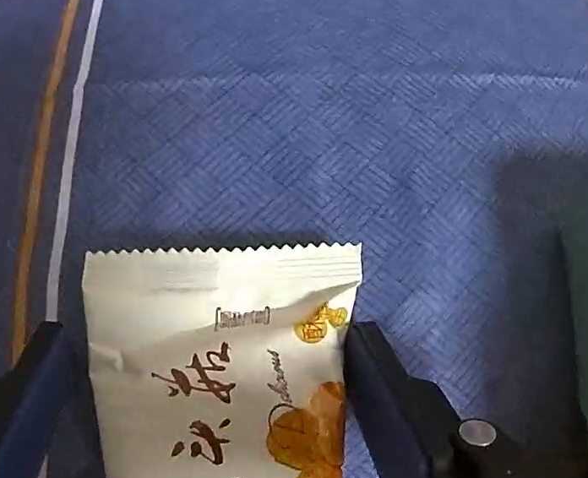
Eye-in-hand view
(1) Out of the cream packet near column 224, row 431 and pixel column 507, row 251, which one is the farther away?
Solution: pixel column 507, row 251
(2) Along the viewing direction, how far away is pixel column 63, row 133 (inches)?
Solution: 5.5 inches
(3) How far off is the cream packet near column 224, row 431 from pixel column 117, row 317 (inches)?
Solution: 1.3 inches
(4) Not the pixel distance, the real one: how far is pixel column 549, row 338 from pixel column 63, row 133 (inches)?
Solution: 5.9 inches
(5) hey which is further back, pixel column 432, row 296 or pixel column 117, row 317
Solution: pixel column 432, row 296
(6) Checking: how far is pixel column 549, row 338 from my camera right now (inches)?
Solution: 5.0 inches
